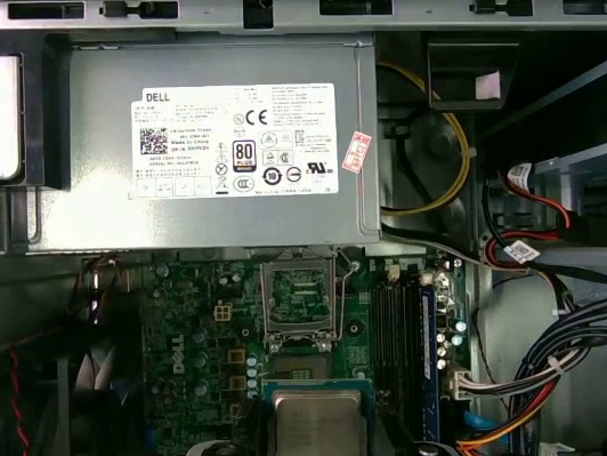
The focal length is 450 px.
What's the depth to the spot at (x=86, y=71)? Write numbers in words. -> seventeen centimetres
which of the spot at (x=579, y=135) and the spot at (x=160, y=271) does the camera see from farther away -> the spot at (x=160, y=271)
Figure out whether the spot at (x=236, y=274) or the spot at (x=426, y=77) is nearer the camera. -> the spot at (x=426, y=77)
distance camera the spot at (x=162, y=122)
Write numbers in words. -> seventeen centimetres
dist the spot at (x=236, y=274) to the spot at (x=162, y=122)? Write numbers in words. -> fifteen centimetres
